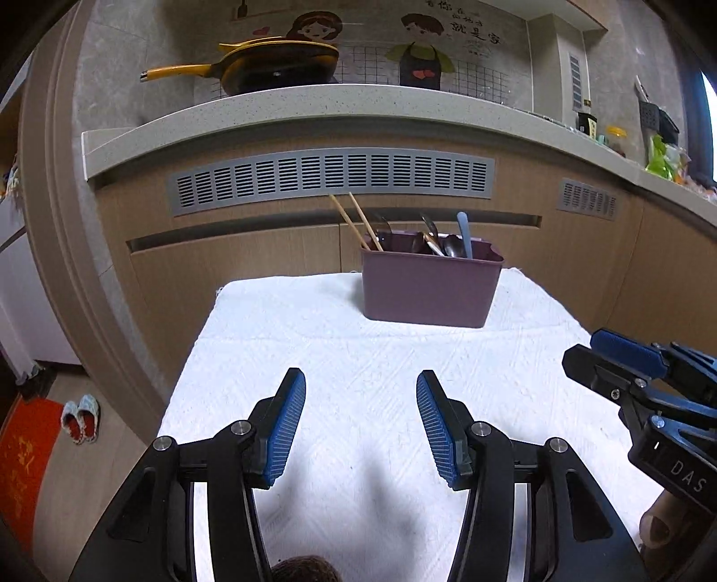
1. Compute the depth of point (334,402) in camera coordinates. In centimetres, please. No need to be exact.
26
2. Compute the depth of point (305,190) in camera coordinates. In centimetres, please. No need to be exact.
42
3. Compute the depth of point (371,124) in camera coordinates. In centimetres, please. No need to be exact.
37
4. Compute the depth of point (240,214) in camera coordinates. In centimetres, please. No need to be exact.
42
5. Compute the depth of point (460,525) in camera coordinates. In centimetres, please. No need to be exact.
15
